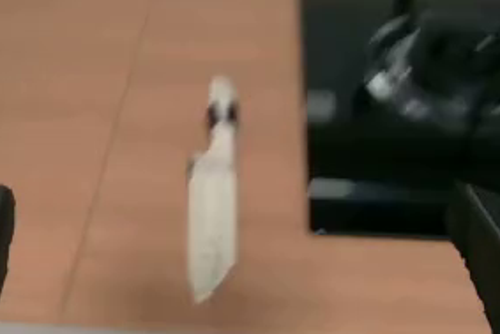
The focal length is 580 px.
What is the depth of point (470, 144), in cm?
52.9
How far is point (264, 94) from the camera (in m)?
0.586
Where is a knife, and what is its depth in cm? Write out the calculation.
Pixel: (212, 177)
Endpoints: (187, 189), (235, 190)
Apparent size = sqrt((235 - 187)**2 + (190 - 189)**2) = 48 px
Physical size ~ 4.1 cm
Depth = focal length * physical size / apparent size = 580 * 4.1 / 48 = 49.5 cm
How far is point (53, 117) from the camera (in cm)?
58.3
